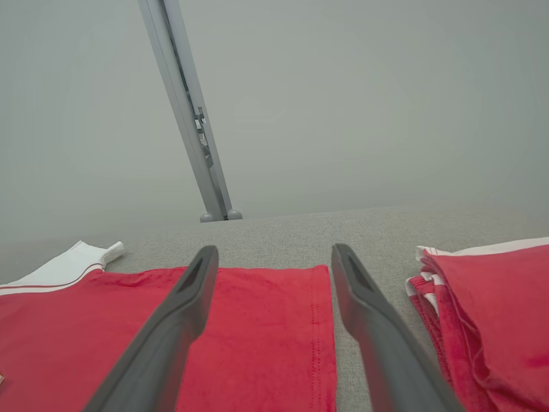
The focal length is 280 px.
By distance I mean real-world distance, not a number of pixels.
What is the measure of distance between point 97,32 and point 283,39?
0.394m

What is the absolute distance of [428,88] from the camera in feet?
1.895

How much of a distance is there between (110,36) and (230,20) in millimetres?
262

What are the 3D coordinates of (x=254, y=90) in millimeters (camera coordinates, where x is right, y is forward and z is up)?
(-46, 624, 249)

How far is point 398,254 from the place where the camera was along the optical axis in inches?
12.11

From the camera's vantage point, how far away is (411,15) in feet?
1.743

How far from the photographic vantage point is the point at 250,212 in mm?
759

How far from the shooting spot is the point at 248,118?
0.652m

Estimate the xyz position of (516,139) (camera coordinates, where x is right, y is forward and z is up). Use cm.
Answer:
(50.5, 59.2, 13.9)

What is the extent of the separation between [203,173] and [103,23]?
0.367 metres

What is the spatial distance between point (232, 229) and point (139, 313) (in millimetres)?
176

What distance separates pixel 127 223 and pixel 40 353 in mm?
603

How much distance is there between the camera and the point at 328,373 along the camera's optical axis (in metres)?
0.193

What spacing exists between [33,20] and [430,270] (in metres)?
0.877

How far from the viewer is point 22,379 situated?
22.3 cm

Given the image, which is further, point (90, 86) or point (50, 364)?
point (90, 86)

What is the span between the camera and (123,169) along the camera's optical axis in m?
0.734

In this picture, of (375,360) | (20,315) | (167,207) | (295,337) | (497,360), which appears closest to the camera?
(375,360)

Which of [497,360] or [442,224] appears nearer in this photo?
[497,360]

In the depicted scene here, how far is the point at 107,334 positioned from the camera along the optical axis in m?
0.254

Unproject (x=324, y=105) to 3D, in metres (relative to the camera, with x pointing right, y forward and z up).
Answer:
(0.105, 0.619, 0.214)

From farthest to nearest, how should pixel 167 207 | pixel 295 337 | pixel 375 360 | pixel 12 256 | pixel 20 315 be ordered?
1. pixel 167 207
2. pixel 12 256
3. pixel 20 315
4. pixel 295 337
5. pixel 375 360

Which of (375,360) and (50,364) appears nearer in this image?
(375,360)
